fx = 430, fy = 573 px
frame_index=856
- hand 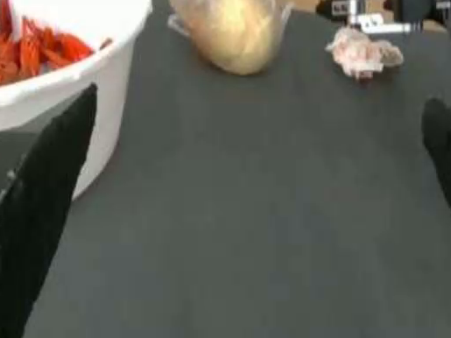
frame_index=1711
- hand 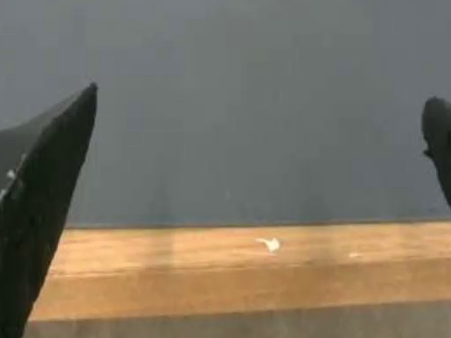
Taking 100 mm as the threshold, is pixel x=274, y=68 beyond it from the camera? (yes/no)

Yes.

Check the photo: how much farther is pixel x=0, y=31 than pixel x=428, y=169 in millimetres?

69 mm.

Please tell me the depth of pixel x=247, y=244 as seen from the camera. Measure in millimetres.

173 mm.

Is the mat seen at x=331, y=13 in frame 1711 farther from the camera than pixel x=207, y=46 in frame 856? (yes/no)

No.

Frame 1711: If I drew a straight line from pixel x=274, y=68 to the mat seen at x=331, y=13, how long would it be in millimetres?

65 mm.

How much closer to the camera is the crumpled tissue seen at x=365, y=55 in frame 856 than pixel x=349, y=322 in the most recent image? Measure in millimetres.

565 mm.

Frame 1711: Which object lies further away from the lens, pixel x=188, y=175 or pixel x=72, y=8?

Pixel x=72, y=8.

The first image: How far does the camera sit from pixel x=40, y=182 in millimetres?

96 mm.

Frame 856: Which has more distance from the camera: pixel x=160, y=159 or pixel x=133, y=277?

Pixel x=160, y=159.

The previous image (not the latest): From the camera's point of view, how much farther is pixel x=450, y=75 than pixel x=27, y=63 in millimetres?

158 mm.

